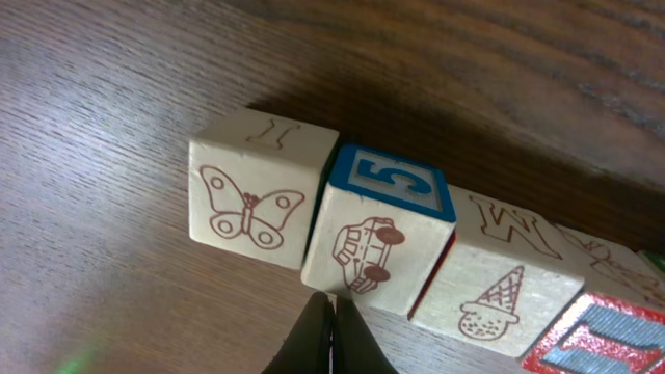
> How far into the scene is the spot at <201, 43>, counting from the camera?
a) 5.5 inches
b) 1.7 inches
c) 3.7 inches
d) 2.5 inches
c) 3.7 inches
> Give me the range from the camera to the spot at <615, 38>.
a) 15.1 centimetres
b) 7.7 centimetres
b) 7.7 centimetres
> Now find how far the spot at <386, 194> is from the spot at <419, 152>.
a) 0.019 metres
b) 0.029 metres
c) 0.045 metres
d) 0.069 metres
b) 0.029 metres
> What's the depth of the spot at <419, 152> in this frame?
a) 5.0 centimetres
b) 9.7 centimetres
b) 9.7 centimetres
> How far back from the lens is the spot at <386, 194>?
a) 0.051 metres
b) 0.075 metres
b) 0.075 metres
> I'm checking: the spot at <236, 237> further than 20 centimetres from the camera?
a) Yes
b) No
b) No
